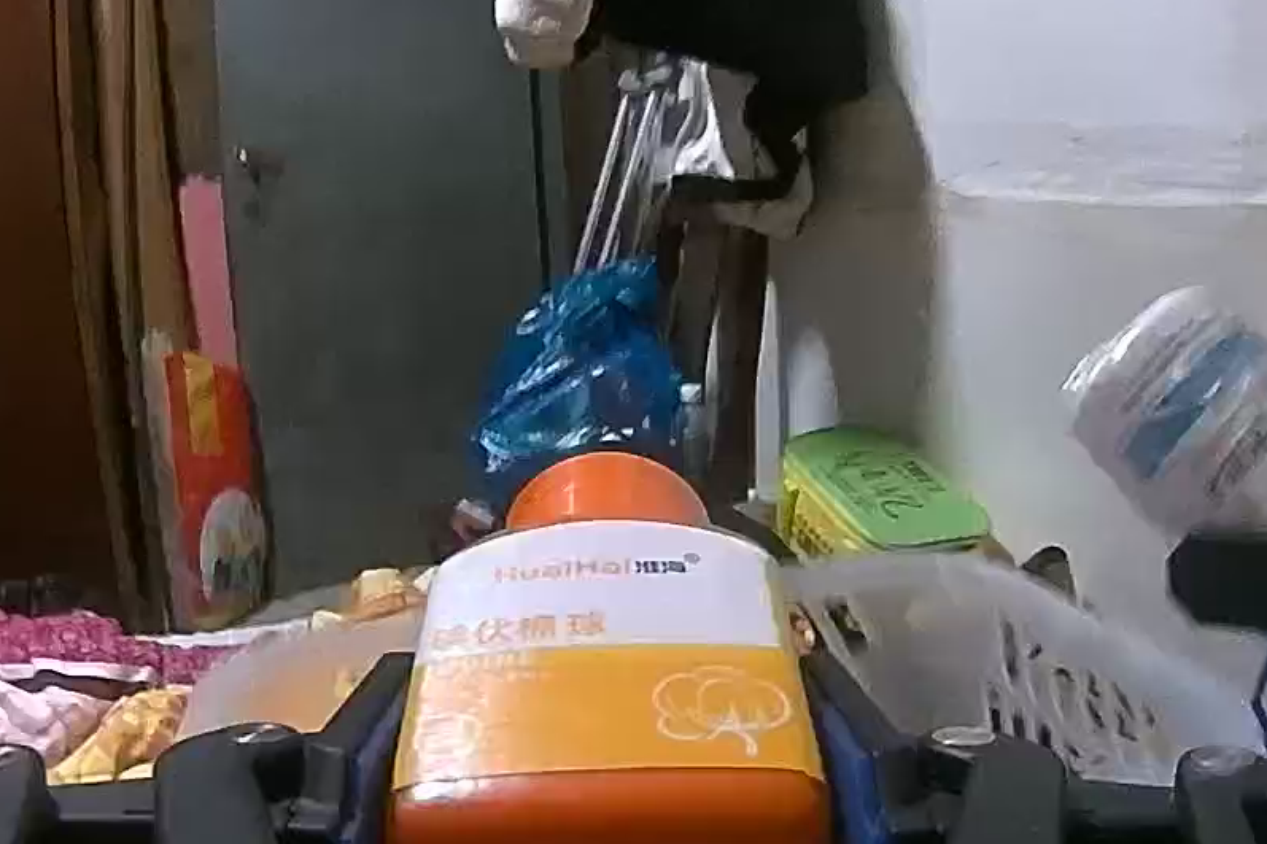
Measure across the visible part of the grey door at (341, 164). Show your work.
True size ≈ 72.6 cm
Endpoints: (218, 170), (536, 157)
Size in the image = √((536 - 218)² + (170 - 157)²) = 318 px
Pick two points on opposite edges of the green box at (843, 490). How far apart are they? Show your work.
True size ≈ 19.8 cm
Endpoints: (778, 494), (953, 486)
Size in the image = √((953 - 778)² + (494 - 486)²) = 175 px
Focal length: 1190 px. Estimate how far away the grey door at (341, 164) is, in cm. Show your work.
Distance = focal length · true size / size in the image = 1190 · 72.6 / 318 = 271.7 cm
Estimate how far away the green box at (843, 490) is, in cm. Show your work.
Distance = focal length · true size / size in the image = 1190 · 19.8 / 175 = 134.6 cm
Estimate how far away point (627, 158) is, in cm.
191.7
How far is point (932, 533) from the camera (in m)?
1.210
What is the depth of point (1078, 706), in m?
0.356
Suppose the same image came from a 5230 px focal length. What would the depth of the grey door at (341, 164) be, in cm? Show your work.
Distance = focal length · true size / size in the image = 5230 · 72.6 / 318 = 1194.0 cm
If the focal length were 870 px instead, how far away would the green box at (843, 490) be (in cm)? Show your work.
Distance = focal length · true size / size in the image = 870 · 19.8 / 175 = 98.4 cm
